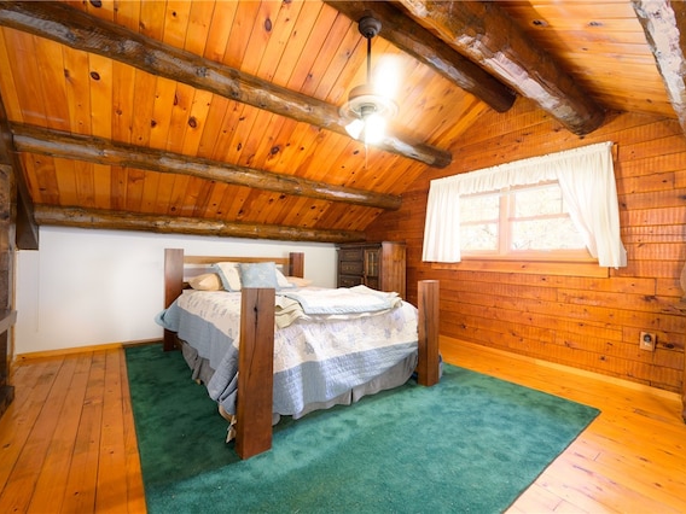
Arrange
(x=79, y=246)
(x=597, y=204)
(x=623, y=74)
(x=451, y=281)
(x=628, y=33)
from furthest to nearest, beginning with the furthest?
(x=451, y=281) → (x=79, y=246) → (x=597, y=204) → (x=623, y=74) → (x=628, y=33)

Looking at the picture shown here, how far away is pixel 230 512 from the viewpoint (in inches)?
49.1

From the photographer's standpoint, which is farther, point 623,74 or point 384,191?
point 384,191

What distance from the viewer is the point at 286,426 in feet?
6.24

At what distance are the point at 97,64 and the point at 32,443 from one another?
2249mm

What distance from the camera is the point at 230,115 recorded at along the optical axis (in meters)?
2.65

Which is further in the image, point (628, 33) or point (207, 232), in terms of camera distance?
point (207, 232)

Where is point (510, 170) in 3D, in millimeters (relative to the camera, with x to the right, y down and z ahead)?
(1744, -898, 3303)

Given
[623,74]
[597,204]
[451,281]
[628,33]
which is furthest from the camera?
[451,281]

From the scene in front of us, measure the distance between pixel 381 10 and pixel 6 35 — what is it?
2.19m

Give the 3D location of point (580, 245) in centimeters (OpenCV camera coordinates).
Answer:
(220, -11, 294)

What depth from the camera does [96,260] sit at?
10.7 feet

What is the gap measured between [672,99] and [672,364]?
79.6 inches

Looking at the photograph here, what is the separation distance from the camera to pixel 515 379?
274 centimetres

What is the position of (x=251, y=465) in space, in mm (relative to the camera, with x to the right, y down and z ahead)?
(-439, 1005, 1538)

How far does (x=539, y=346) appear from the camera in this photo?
3160 mm

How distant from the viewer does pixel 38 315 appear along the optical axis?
9.84 feet

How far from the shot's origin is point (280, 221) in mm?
4241

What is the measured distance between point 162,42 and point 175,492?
101 inches

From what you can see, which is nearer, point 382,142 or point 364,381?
point 364,381

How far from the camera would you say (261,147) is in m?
3.06

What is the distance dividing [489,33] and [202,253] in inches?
137

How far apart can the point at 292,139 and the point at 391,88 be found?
1.02 meters
